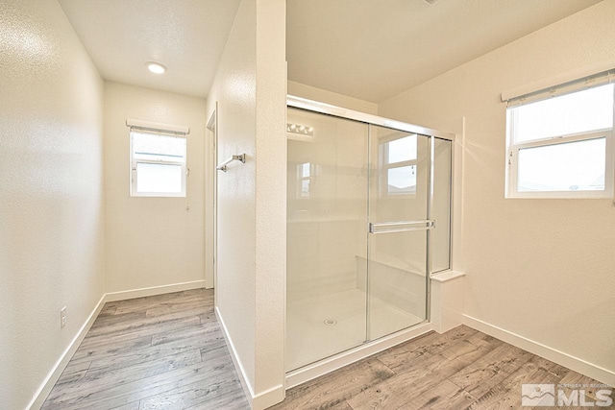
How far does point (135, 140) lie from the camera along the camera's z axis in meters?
2.77

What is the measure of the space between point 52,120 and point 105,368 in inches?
65.3

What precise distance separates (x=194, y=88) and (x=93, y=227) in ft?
5.78

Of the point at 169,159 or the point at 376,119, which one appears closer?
the point at 376,119

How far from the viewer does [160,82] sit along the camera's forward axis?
258 cm

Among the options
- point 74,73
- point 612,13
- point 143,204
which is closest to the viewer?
point 612,13

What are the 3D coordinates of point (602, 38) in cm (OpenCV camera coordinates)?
(186, -105, 152)

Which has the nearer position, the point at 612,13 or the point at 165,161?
the point at 612,13

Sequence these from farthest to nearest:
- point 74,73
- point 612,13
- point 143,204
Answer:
point 143,204 → point 74,73 → point 612,13

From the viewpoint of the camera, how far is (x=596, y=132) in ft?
5.20

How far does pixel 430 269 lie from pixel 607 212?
3.89 feet

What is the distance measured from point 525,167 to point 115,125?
3963mm

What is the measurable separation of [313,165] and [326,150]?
0.19 m

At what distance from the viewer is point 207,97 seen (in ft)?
9.72

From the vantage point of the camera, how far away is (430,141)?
227 cm

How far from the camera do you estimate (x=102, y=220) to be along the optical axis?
8.32 ft

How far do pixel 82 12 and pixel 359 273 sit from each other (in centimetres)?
304

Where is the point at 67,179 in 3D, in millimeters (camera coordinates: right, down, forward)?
(-1710, -185, 1715)

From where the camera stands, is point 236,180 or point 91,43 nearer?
point 236,180

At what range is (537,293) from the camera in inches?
70.8

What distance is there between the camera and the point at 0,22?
106 centimetres

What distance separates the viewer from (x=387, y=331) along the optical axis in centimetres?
202

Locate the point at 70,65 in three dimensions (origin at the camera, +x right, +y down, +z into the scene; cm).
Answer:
(-172, -101, 175)
